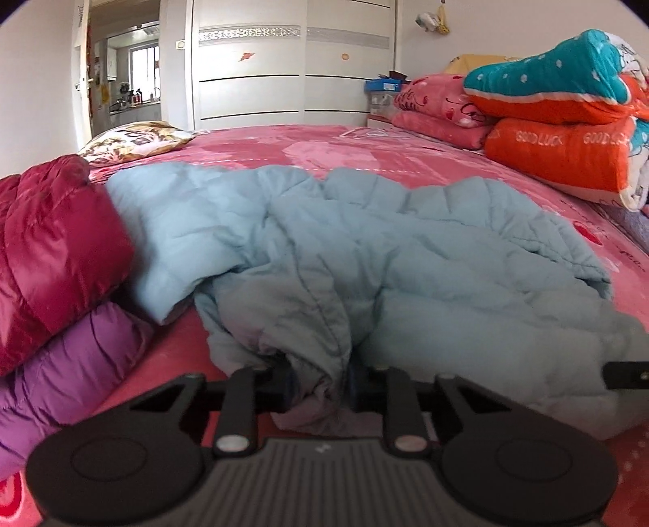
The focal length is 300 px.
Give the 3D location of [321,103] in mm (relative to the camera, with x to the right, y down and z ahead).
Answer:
(-23, -1353, 1995)

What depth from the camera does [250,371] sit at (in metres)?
0.09

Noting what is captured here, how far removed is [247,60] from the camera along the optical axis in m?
1.65

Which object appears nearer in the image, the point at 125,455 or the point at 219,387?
the point at 125,455

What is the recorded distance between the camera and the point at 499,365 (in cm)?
11.9

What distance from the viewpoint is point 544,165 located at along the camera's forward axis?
1.951 ft

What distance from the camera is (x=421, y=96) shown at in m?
1.06

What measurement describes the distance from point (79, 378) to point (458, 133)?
3.850 ft

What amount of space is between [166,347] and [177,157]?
2.048 ft

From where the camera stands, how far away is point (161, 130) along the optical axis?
717 mm

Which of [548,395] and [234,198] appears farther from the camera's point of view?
[234,198]

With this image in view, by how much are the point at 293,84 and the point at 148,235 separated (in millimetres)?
2207

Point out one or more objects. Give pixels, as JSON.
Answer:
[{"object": "pink fleece bed cover", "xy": [284, 142]}, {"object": "pale blue quilted jacket", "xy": [365, 251]}]

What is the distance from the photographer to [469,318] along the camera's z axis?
137 millimetres

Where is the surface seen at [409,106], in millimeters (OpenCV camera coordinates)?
(394, -819, 1190)

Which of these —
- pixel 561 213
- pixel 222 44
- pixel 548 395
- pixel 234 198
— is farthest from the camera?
pixel 222 44

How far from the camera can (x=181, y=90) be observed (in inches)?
67.14

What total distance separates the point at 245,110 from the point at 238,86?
198mm
